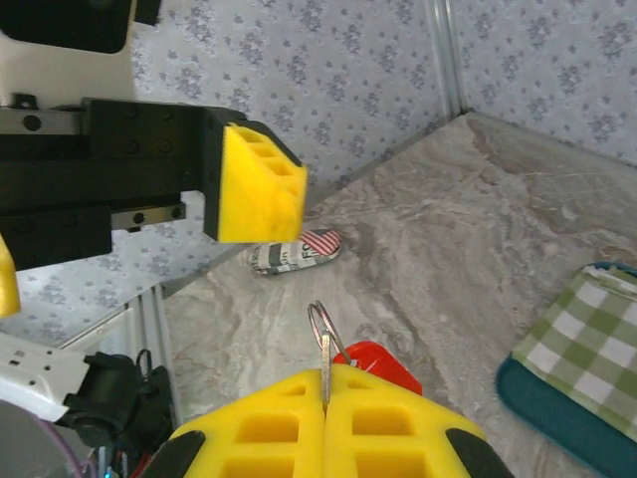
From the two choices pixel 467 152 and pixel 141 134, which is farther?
pixel 467 152

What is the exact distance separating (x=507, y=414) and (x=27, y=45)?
1.510 feet

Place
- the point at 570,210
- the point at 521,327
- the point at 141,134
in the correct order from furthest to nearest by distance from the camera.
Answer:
1. the point at 570,210
2. the point at 521,327
3. the point at 141,134

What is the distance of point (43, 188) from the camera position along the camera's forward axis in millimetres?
153

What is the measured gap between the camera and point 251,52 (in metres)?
0.633

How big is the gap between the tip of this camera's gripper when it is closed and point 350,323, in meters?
0.455

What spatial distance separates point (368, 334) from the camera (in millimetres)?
515

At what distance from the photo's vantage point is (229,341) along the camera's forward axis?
0.597 meters

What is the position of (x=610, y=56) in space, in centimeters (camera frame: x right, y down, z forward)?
(38.8, -24.5, 51.4)

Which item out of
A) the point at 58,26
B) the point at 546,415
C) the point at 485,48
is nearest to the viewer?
the point at 58,26

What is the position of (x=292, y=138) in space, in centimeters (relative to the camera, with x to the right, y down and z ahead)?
(-5.3, -19.1, 73.9)

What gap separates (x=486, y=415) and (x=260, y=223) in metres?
0.356

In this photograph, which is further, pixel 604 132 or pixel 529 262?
pixel 604 132

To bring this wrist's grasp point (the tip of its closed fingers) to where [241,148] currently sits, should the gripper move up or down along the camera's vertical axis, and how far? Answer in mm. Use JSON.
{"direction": "up", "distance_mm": 75}

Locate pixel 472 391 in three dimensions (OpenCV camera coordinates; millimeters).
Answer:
(165, 165, 417)

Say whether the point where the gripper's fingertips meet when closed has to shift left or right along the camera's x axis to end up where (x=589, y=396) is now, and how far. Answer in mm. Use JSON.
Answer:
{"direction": "right", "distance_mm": 254}

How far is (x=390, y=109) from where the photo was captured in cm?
79.7

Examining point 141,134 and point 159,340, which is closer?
point 141,134

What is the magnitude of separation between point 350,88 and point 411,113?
0.161 metres

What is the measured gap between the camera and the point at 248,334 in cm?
59.2

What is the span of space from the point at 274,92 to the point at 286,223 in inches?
23.01

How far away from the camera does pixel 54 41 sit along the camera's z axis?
0.461ft

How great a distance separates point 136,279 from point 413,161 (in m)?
0.582

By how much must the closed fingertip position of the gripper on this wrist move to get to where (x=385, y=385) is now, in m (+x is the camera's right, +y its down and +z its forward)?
(0.012, -0.005, -0.014)

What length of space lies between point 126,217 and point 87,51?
7.3 cm

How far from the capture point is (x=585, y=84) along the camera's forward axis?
0.565 meters

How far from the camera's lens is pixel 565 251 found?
495 mm
